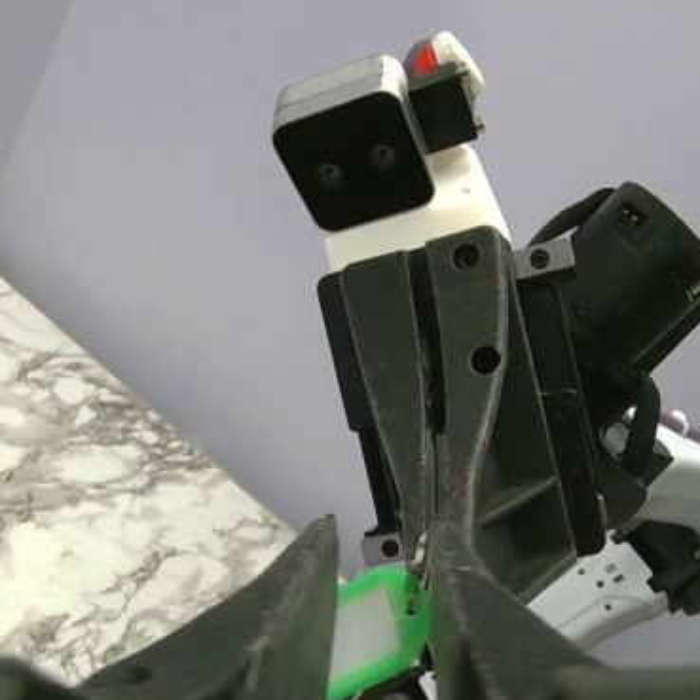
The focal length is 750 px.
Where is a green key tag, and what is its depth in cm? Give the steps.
Location: (382, 623)
Edge pixels: (376, 683), (388, 568)
Size in the image = sqrt((388 - 376)**2 + (683 - 568)**2) = 116 px
Physical size ~ 2.2 cm
Depth = focal length * physical size / size in the image = 750 * 2.2 / 116 = 14.2 cm
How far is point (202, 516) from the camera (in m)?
0.81
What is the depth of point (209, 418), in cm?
93.5
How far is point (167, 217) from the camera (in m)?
0.88
